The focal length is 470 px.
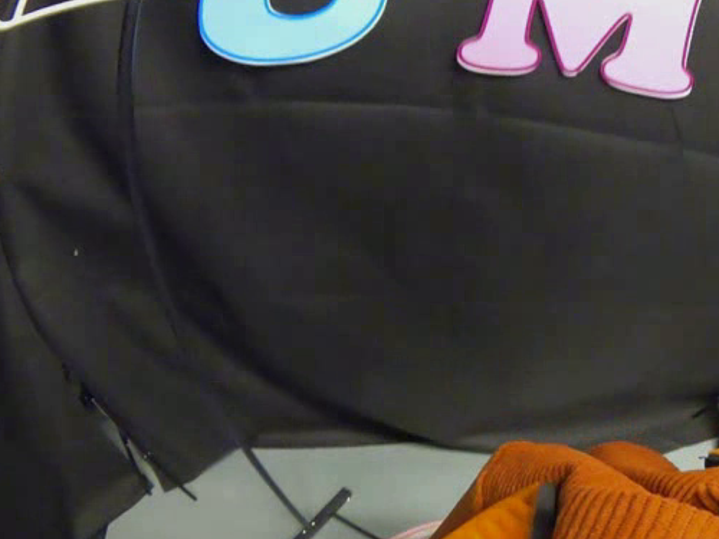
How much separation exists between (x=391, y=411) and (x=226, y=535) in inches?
24.56

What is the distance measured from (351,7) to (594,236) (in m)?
0.567

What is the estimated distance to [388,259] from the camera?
0.782 meters

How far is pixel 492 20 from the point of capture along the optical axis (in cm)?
52.6

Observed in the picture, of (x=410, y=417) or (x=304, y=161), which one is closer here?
(x=304, y=161)

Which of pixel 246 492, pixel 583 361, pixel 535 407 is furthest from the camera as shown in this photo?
pixel 246 492

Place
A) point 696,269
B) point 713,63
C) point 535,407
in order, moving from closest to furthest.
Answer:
point 713,63, point 696,269, point 535,407

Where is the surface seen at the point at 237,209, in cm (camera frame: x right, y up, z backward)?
(-21.5, 11.1, -76.5)

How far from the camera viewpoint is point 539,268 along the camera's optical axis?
0.741 m

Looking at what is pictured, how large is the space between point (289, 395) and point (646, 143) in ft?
3.228

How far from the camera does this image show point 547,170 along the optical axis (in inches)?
25.02

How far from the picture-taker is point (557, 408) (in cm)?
98.2

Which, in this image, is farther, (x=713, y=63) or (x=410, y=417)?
(x=410, y=417)

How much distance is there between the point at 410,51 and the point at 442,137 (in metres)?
0.152

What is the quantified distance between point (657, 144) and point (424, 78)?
0.375 meters

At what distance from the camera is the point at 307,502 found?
3.551 ft

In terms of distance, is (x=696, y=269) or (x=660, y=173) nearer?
(x=660, y=173)

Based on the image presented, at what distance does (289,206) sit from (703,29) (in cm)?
71.6

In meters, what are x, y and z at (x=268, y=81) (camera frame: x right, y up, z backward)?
(-0.161, 0.299, -0.625)

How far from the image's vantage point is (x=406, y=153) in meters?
0.661

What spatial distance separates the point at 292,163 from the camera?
0.698 metres

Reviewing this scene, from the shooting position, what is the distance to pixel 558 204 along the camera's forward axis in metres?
0.665

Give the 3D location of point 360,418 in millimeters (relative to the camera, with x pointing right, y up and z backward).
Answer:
(-22, -417, -1116)
